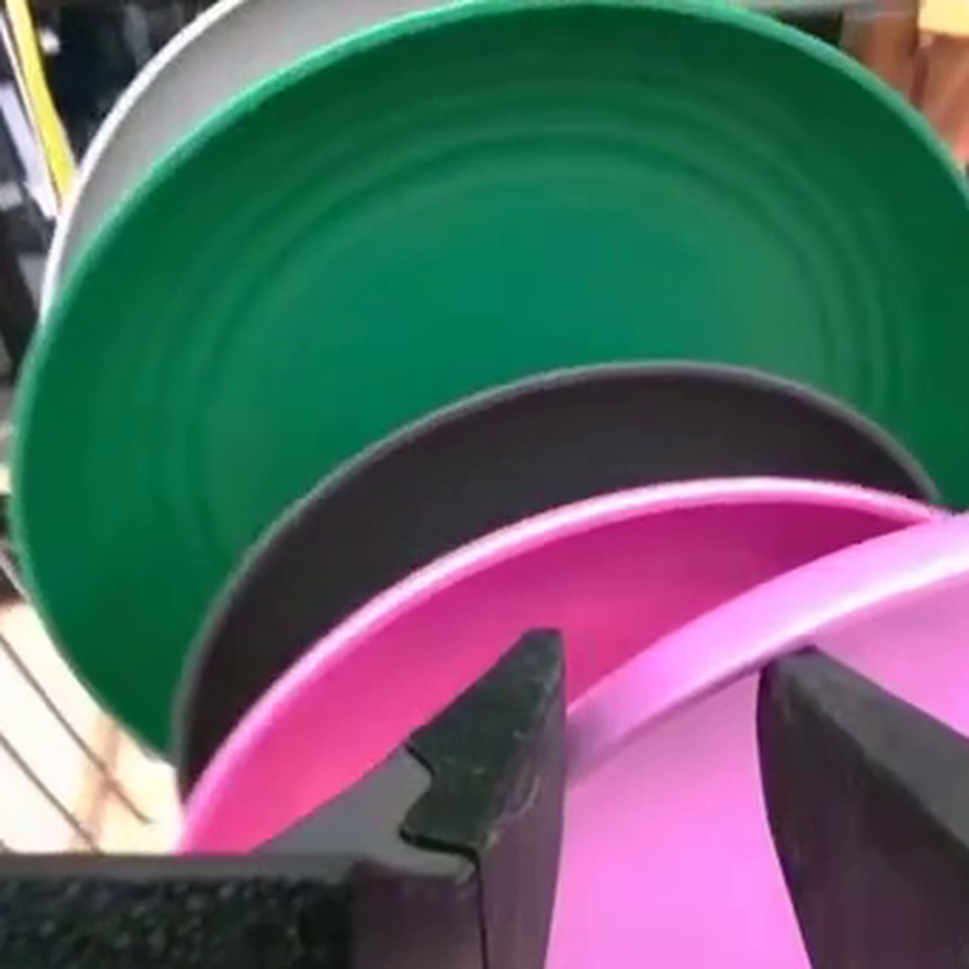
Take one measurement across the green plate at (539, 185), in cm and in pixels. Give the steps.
Actual size ≈ 20.6 cm
Edge pixels: (16, 462), (960, 180)
Apparent size = √((960 - 16)² + (462 - 180)²) = 985 px
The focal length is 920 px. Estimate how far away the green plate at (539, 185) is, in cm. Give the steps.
Distance = focal length × actual size / apparent size = 920 × 20.6 / 985 = 19.2 cm
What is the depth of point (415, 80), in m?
0.17
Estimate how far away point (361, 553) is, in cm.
16.9
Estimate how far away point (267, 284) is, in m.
0.19
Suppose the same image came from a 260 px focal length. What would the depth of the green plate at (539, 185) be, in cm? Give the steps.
Distance = focal length × actual size / apparent size = 260 × 20.6 / 985 = 5.4 cm
